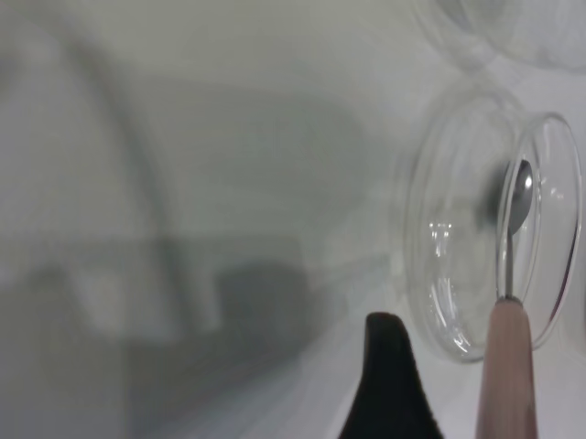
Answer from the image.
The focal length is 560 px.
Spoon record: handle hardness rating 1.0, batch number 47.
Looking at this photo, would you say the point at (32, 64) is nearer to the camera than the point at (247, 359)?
yes
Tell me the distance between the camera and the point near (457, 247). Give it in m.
0.200 meters
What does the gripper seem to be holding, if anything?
Apparently the spoon, by its pinkish handle
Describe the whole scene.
A spoon with a metal head and a pinkish handle reaches over a clear, round glass dish on a pale surface. Part of another clear glass item shows at the top right, and a dark gripper finger comes in from the bottom. Soft shadows cover much of the left side.
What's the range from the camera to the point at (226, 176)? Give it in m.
0.115 meters
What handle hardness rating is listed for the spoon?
1.0
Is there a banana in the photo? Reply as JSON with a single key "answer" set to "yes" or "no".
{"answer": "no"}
